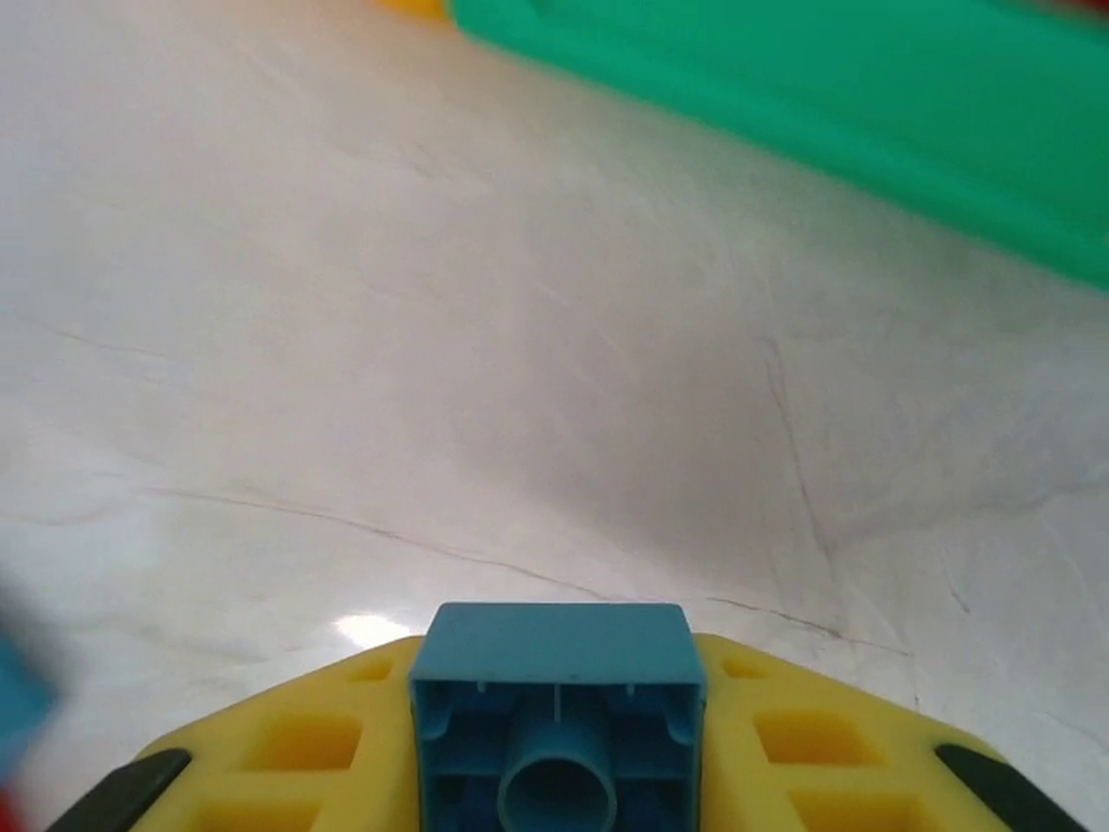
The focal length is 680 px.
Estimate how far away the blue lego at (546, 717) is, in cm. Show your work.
True size ≈ 2.8 cm
Edge pixels: (415, 717), (700, 717)
Apparent size = 700 − 415 = 285 px
Distance from the camera = focal length × true size / apparent size = 680 × 2.8 / 285 = 6.7 cm
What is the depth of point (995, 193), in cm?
9.3
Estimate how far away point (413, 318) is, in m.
0.150
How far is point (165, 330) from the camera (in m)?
0.165
